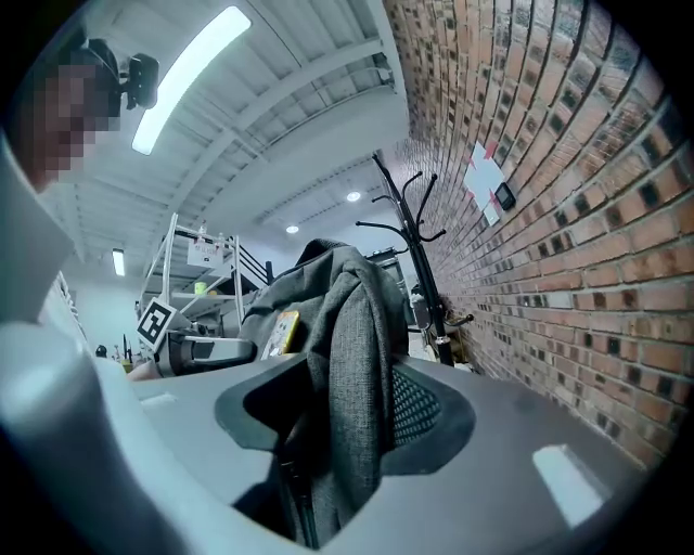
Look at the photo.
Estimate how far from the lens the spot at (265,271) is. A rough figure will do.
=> 483 cm from the camera.
